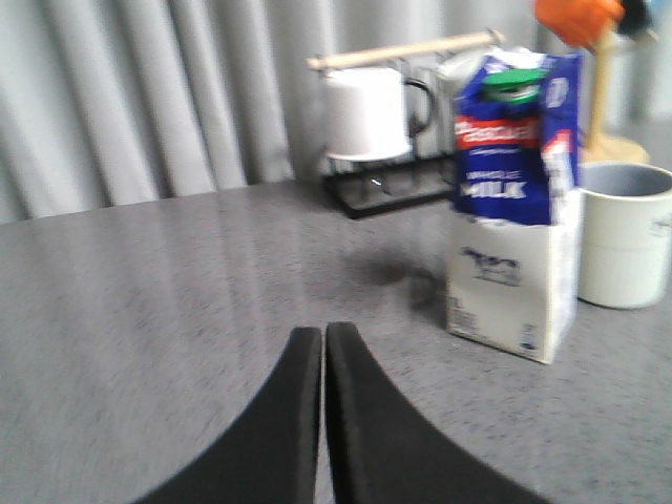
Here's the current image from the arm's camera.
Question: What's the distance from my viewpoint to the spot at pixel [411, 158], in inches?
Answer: 29.4 inches

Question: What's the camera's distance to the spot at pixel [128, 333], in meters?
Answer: 0.442 meters

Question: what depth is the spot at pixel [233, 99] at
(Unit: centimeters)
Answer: 71.8 centimeters

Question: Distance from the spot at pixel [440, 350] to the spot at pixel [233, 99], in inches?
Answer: 19.0 inches

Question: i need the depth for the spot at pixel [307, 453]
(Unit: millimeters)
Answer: 71 millimeters

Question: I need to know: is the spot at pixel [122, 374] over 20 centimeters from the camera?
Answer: yes

